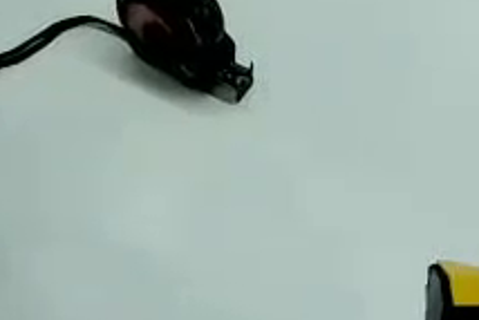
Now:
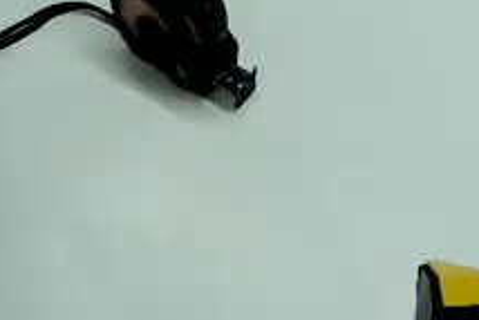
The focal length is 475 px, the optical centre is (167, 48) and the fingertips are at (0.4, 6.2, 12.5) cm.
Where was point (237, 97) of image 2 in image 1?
[238, 91]
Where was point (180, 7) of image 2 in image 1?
[182, 13]
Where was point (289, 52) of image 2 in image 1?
[286, 54]
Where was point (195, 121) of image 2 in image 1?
[201, 118]
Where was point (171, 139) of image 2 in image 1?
[178, 140]
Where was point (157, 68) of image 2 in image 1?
[163, 71]
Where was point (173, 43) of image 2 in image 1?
[176, 43]
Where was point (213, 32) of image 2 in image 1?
[212, 34]
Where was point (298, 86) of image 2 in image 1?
[295, 84]
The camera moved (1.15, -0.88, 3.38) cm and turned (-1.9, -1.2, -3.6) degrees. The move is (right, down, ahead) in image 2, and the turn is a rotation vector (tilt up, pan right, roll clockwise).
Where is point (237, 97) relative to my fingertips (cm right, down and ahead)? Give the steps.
Match in image 1: (238, 91)
Lens distortion: small
Without the rotation = (238, 91) rotated by (1.9, 1.2, 3.6) degrees = (246, 80)
Shift in y = 80 - 97 = -17 px
Pixels from centre = 80 - 48 = 32 px
Depth = (focal length * move down - pixels from centre * move ahead) / shift = (475 * (-0.88) - 32 * 3.38) / (-17) = (-418 - 108.16) / (-17) = -526.16 / (-17) = 31.0 cm
Right of the camera = (x - centre x) * depth / focal length = (237 - 167) * 31.0 / 475 = 4.6 cm
Down from the camera = (y - centre y) * depth / focal length = (97 - 48) * 31.0 / 475 = 3.2 cm
Offset = (right, down, depth) - fingertips = (4.6, 3.2, 31.0) - (0.4, 6.2, 12.5) = (4.2, -3.0, 18.5) cm
Between the fingers? no
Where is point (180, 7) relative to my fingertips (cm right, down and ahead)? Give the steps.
Match in image 1: (182, 13)
Lens distortion: small
Without the rotation = (182, 13) rotated by (1.9, 1.2, 3.6) degrees = (195, -2)
Shift in x = 195 - 180 = 15 px
Pixels from centre = 195 - 167 = 28 px
Depth = (focal length * move right - pixels from centre * move ahead) / shift = (475 * 1.15 - 28 * 3.38) / 15 = (546.25 - 94.64) / 15 = 451.61 / 15 = 30.1 cm
Right of the camera = (x - centre x) * depth / focal length = (180 - 167) * 30.1 / 475 = 0.8 cm
Down from the camera = (y - centre y) * depth / focal length = (7 - 48) * 30.1 / 475 = -2.6 cm
Offset = (right, down, depth) - fingertips = (0.8, -2.6, 30.1) - (0.4, 6.2, 12.5) = (0.4, -8.8, 17.6) cm
Between the fingers? no
